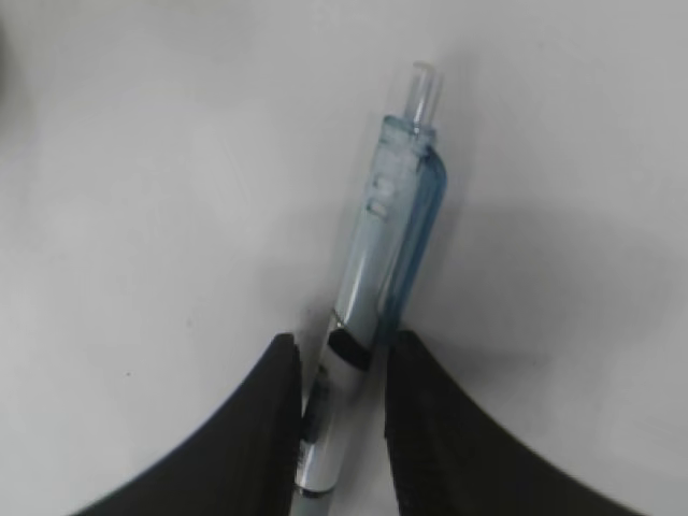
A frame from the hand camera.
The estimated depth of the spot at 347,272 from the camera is 10.5 centimetres.
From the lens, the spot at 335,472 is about 11.4 centimetres away.
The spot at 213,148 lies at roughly 11.3 centimetres from the camera.
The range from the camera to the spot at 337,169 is 11.1 centimetres.
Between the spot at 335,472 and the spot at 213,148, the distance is 7.4 centimetres.
